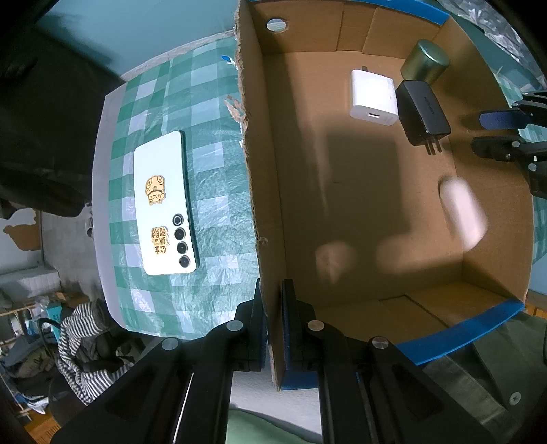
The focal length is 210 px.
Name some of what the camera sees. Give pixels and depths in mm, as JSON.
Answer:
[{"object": "white phone", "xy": [164, 202], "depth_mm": 208}]

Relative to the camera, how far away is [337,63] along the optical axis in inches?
7.14

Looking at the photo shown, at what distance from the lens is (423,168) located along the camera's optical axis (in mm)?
177

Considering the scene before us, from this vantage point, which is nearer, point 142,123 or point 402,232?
point 402,232

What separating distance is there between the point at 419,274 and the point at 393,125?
6.47 inches

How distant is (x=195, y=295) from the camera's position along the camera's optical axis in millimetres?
213

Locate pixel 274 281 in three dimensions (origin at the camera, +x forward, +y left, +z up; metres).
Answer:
(0.116, -0.001, -0.029)

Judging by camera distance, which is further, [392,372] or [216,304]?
[216,304]

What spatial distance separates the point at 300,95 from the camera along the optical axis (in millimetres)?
189

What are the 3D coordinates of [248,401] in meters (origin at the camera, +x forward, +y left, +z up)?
(0.319, 0.047, -0.347)

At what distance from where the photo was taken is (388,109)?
15.4cm

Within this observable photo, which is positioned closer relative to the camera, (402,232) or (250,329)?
(250,329)

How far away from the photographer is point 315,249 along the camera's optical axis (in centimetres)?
19.4

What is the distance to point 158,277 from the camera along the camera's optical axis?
0.218 meters

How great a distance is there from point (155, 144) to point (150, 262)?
0.141 m

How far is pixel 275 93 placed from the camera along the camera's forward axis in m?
0.191

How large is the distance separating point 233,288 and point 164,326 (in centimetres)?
11.6

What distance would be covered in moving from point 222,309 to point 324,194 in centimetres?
15.8
